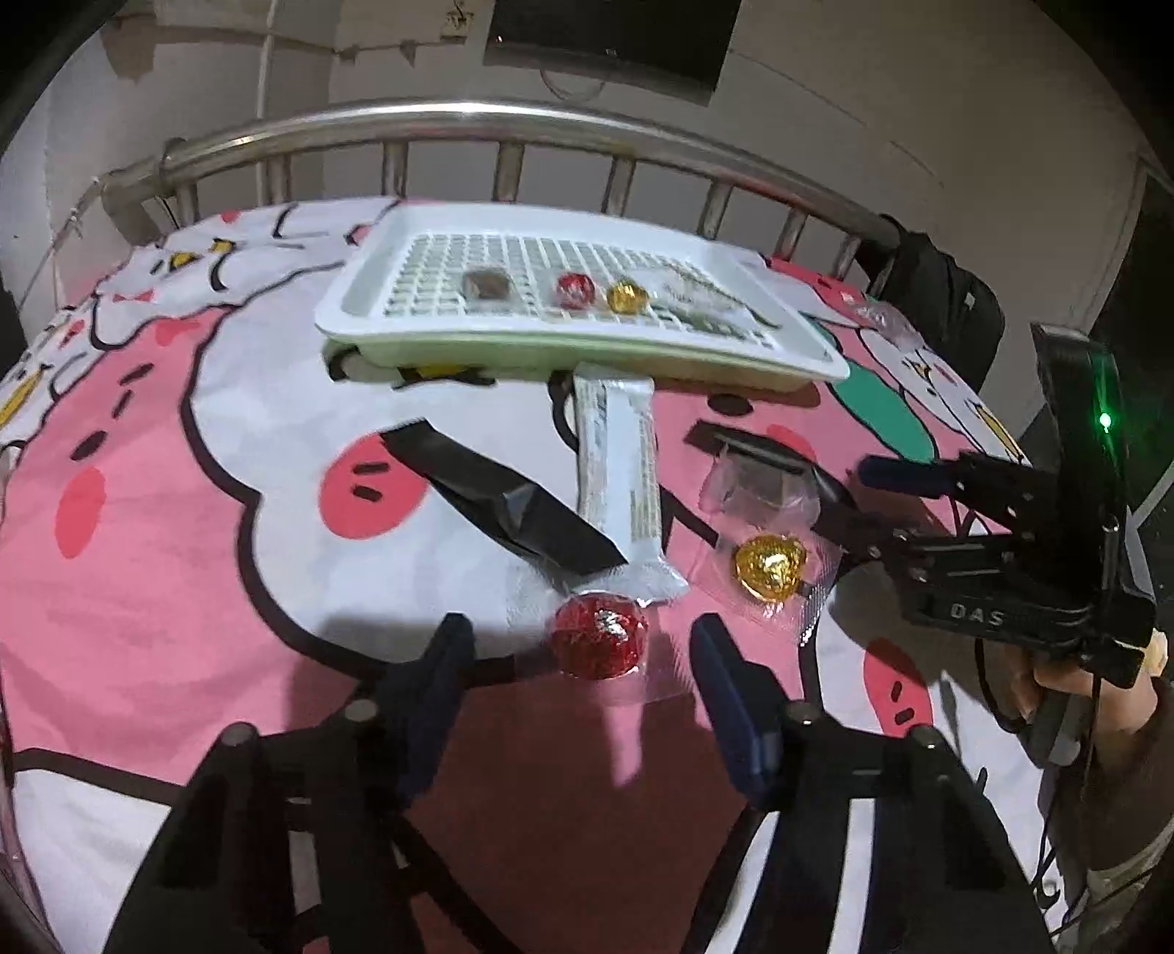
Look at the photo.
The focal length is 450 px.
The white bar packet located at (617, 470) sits 7.0 in from the camera.
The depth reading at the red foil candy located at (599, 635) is 4.7 in.
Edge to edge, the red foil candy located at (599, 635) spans 1.0 in.
